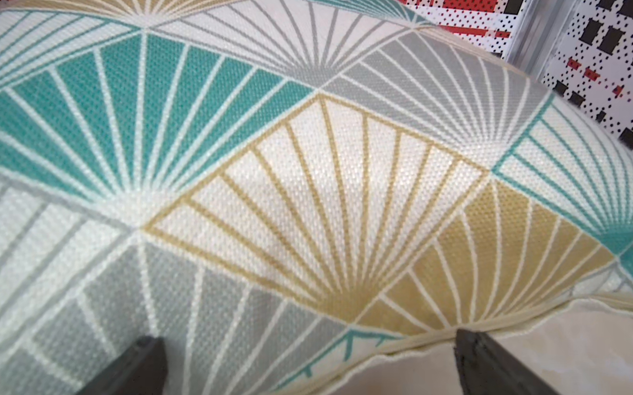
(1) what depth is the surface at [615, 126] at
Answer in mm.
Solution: 331 mm
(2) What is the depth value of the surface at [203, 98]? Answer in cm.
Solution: 10.8 cm
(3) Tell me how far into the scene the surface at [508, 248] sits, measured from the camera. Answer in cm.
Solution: 12.8 cm
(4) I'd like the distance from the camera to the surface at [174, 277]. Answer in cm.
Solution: 9.1 cm
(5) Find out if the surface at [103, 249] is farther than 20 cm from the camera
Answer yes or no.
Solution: no
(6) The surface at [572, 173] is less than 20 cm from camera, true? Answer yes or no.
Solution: yes
